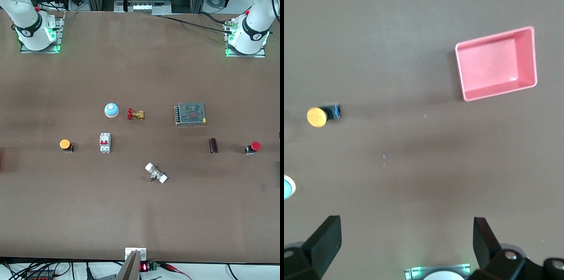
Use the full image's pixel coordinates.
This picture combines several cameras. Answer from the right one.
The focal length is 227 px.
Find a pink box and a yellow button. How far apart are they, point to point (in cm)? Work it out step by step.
Pink box: at (497, 63), depth ≈ 48.6 cm
Yellow button: at (319, 115), depth ≈ 44.4 cm
Gap across the image ≈ 38.3 cm
Depth gap = 48.6 − 44.4 = 4.2 cm
Total distance = √(gap across the image² + depth gap²) = √(38.3² + 4.2²) = 38.5 cm
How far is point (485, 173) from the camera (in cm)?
57.5
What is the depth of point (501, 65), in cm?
48.8
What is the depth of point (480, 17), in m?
0.46
